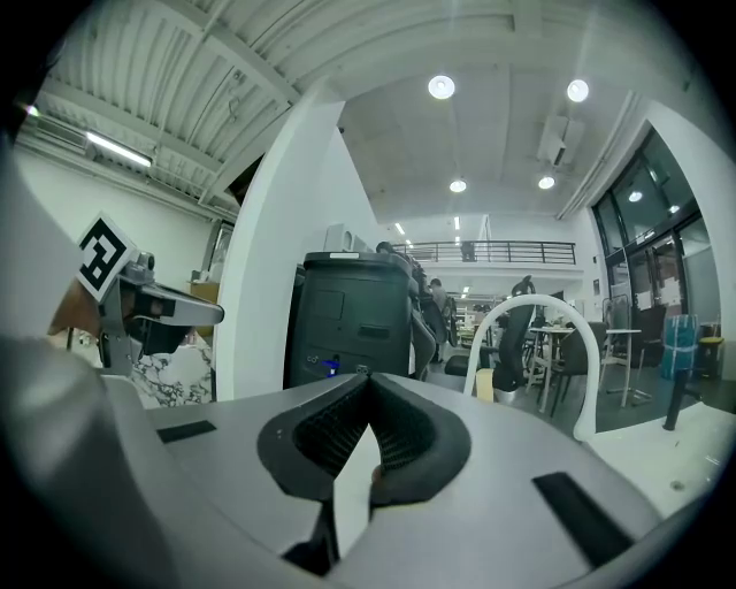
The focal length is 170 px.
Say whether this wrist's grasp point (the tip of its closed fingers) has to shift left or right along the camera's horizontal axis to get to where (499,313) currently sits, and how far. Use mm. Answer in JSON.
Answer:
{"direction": "right", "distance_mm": 221}

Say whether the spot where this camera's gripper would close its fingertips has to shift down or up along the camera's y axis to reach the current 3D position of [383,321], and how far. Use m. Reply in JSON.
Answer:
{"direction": "down", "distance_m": 0.082}

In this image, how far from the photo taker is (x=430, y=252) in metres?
6.00

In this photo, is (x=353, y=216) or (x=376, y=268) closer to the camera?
(x=376, y=268)

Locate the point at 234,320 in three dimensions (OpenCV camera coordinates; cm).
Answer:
(-50.7, 11.8, 54.5)

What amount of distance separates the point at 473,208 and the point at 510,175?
1733mm

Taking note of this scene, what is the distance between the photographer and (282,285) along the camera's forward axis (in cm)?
71.8

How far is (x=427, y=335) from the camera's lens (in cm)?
76.7

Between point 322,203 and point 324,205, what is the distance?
4.7 cm

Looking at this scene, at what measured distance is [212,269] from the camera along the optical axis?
5.684 feet

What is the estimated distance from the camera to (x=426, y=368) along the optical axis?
2.465ft

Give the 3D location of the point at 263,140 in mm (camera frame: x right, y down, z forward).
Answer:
(-1136, -1582, 1344)

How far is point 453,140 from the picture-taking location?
3.28m

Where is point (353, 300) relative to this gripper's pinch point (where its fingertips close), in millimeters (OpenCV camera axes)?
(-64, -1, 628)

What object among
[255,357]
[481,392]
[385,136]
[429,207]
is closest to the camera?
[481,392]

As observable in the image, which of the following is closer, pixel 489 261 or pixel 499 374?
pixel 499 374

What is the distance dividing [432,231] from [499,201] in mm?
2555

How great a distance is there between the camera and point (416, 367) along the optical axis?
0.78 meters

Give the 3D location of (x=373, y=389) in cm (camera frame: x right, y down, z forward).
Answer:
(0.2, 6.0, 9.5)

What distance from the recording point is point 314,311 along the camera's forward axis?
77.4 centimetres

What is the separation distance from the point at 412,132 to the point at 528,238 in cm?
476.1

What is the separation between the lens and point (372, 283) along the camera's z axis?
73.6cm

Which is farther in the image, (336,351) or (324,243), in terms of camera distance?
(324,243)

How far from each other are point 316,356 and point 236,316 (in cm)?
37.2

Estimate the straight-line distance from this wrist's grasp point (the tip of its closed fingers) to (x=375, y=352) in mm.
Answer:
611

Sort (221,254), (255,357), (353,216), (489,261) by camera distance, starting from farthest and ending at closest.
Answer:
1. (489,261)
2. (353,216)
3. (221,254)
4. (255,357)

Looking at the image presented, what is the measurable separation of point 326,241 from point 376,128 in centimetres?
366.8
